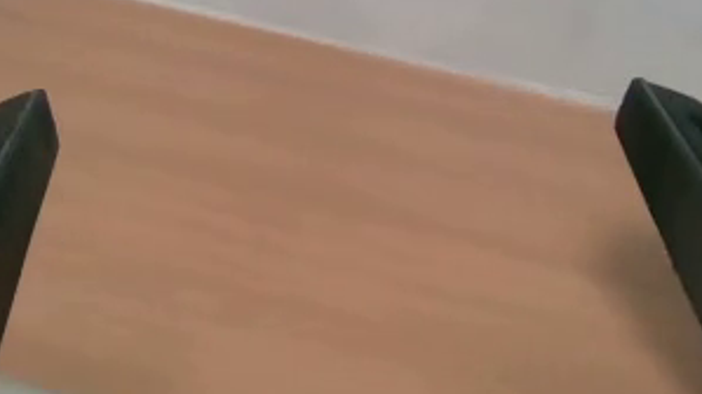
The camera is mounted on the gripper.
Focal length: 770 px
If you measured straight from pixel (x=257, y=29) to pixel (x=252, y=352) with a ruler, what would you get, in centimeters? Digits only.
52.1
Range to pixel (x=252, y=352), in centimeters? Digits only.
50.4
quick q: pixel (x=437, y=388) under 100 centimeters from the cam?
yes
